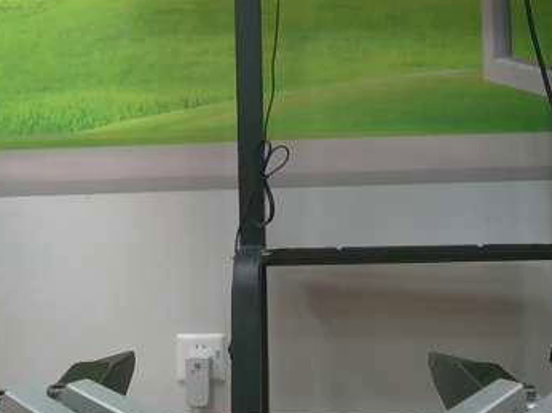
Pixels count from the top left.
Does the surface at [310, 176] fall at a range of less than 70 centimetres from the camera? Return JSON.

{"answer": false}

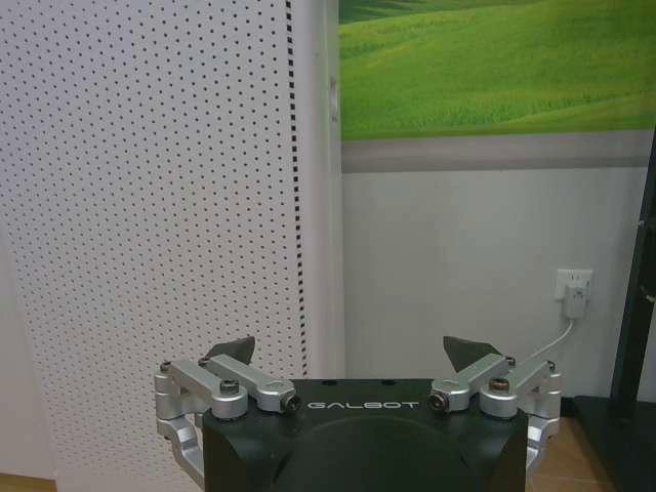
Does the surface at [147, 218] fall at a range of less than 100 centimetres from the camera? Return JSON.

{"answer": true}

